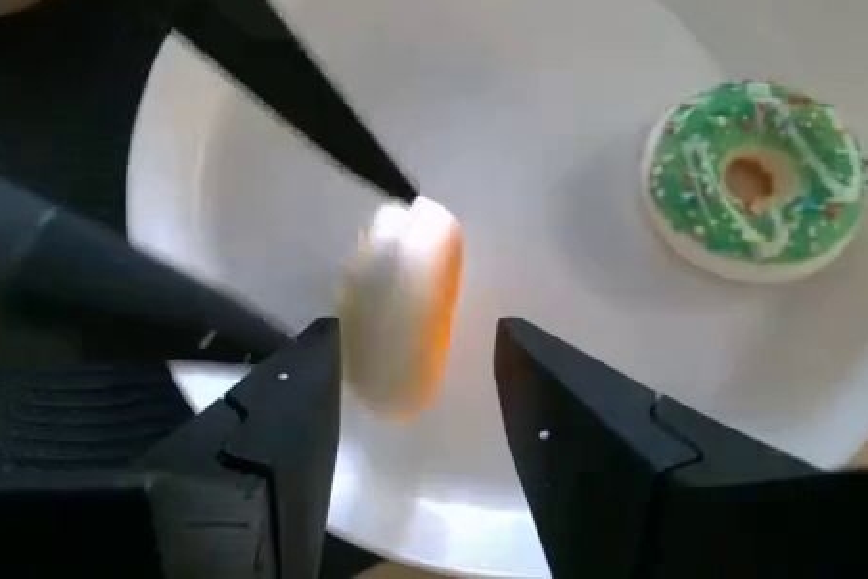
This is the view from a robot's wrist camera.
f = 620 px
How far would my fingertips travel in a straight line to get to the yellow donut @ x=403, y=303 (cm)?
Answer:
1.4 centimetres
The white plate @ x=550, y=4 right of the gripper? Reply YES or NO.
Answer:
YES
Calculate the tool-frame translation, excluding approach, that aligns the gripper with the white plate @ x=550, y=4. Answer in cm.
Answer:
4.3 centimetres right, then 5.6 centimetres up
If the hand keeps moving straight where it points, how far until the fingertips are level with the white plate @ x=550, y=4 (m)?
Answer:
0.098 metres
